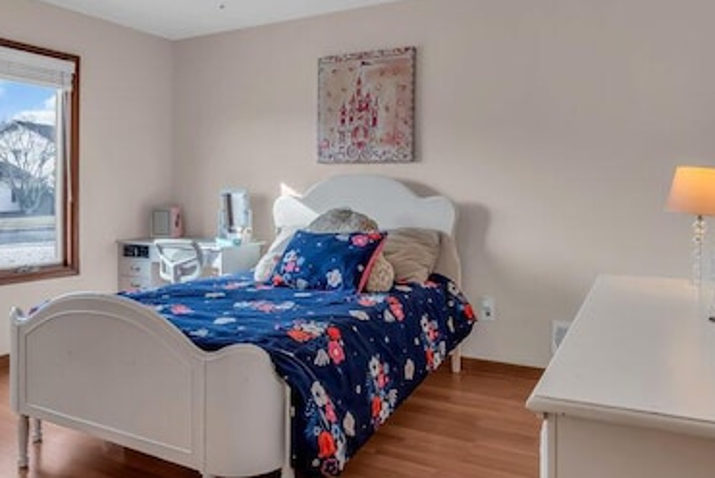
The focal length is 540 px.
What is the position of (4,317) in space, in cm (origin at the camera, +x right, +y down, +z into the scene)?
(-228, 49, 368)

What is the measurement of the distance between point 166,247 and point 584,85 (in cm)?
309

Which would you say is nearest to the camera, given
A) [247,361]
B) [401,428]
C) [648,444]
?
[648,444]

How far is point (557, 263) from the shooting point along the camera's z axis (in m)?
3.21

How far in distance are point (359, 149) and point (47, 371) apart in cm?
225

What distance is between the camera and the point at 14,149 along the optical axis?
3.74m

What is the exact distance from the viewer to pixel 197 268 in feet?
13.4

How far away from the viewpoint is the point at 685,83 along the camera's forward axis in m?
2.78

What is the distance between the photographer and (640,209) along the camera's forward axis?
2960 millimetres

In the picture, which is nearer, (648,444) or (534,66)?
(648,444)

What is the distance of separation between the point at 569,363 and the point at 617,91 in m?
2.27

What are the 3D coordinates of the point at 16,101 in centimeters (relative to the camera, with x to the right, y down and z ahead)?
(-231, -95, 371)

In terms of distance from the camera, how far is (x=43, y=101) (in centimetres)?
386

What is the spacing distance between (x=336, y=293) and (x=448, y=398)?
35.3 inches

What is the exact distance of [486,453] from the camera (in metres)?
2.47

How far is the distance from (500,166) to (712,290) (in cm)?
149

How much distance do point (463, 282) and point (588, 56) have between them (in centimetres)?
157

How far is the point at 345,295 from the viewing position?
2791mm

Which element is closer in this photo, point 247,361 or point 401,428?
point 247,361

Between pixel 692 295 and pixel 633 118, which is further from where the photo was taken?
pixel 633 118

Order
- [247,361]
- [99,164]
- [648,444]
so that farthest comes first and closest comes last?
[99,164], [247,361], [648,444]

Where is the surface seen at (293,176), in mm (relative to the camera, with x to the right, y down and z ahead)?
(-472, -486, 4087)

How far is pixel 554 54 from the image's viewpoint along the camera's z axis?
3113 millimetres
